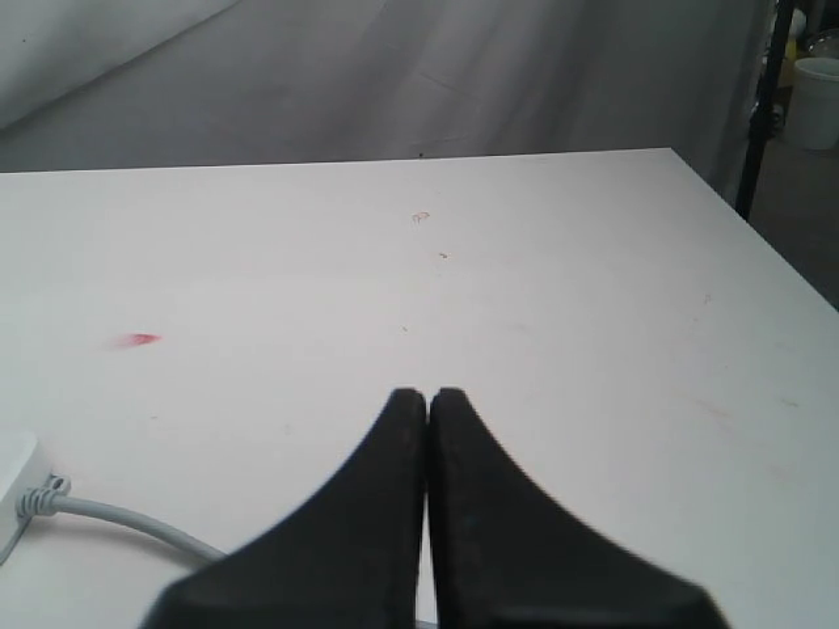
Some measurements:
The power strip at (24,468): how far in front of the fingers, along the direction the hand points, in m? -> Still 0.154 m.
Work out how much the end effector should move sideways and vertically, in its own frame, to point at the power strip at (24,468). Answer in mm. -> The sideways and vertical offset from the gripper's axis to the power strip at (24,468) is 181 mm to the left and 109 mm down.
